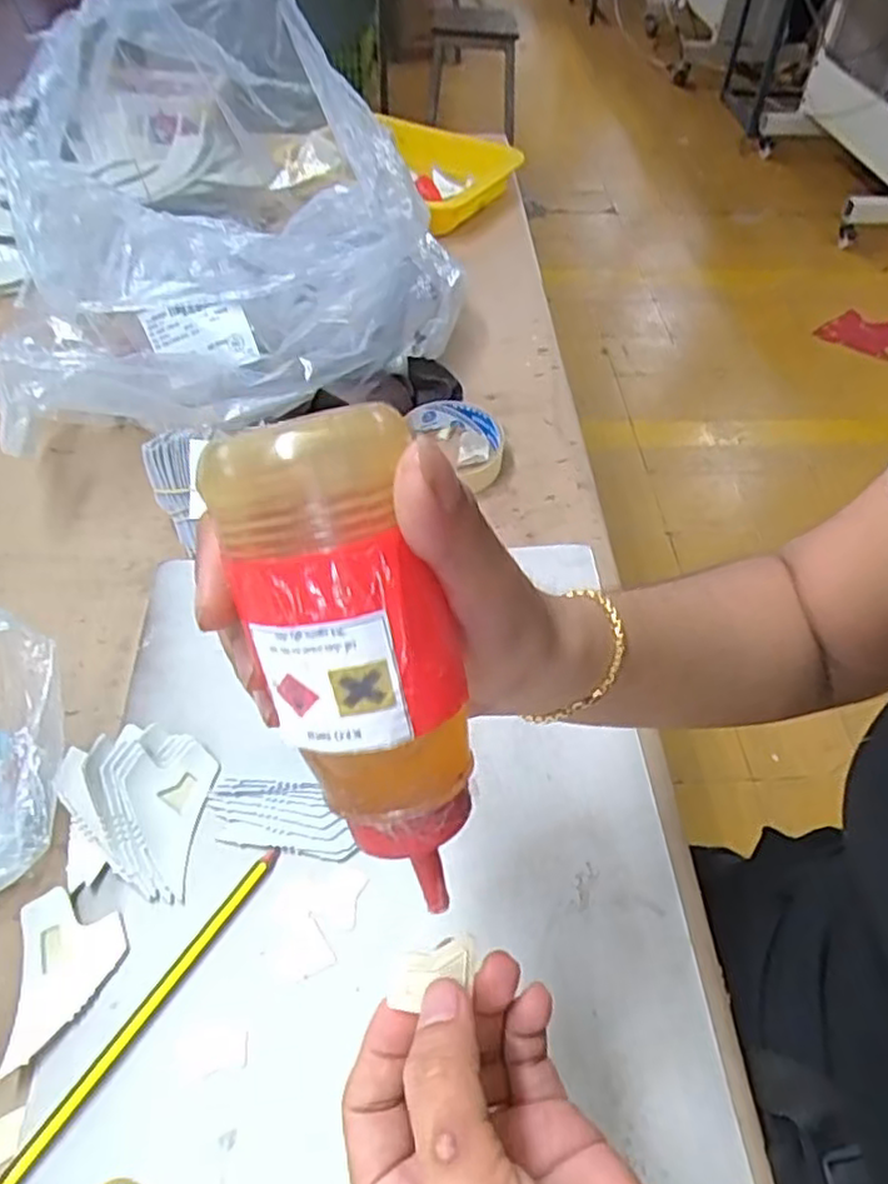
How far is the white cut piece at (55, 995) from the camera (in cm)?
35.1
